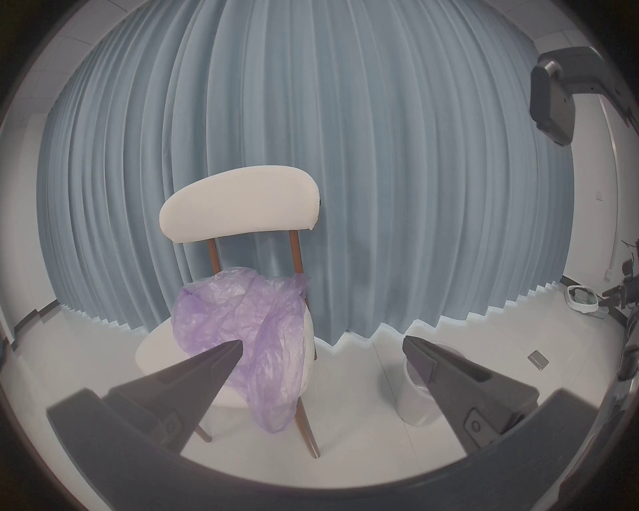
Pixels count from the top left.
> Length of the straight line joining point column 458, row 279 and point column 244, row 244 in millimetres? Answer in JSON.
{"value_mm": 1023}
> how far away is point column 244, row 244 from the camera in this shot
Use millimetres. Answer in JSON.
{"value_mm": 609}
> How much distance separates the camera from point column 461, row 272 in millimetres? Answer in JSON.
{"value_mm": 729}
